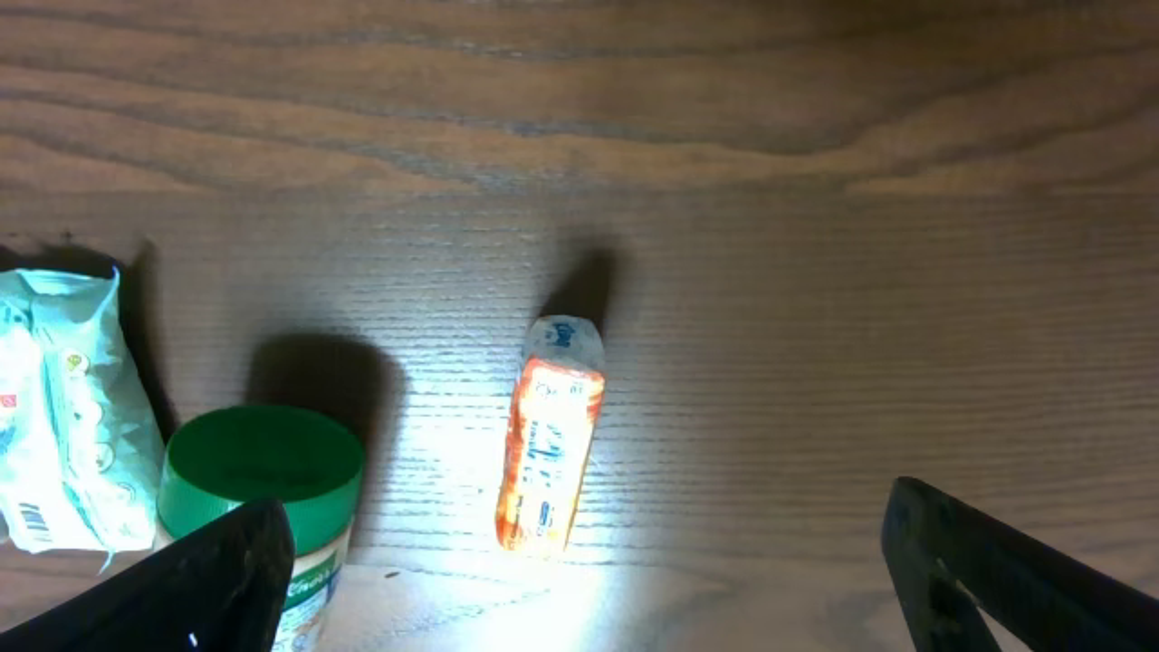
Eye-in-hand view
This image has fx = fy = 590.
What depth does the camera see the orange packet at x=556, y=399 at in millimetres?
186
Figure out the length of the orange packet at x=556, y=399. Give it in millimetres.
84
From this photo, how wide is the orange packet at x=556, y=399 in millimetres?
27
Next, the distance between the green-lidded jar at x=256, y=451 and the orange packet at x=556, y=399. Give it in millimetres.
114
